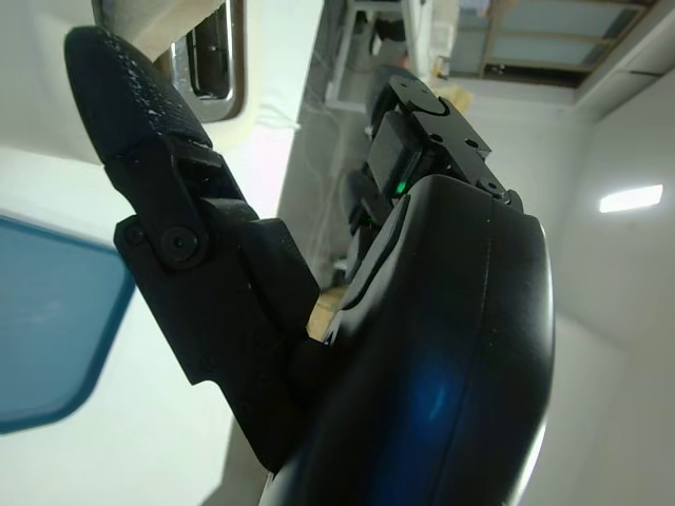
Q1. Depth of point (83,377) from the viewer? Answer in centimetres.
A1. about 32 centimetres

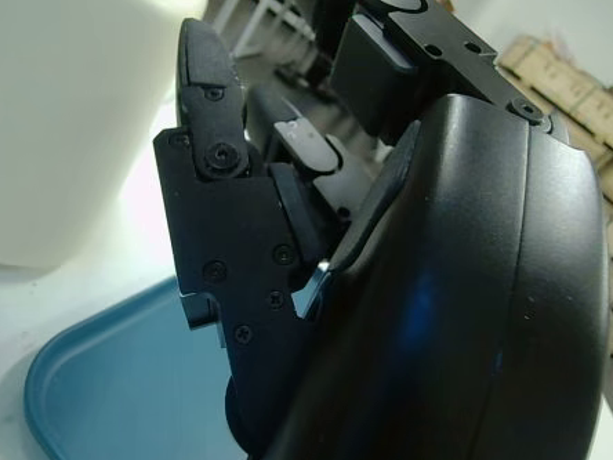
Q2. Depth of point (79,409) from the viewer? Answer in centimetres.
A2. about 20 centimetres

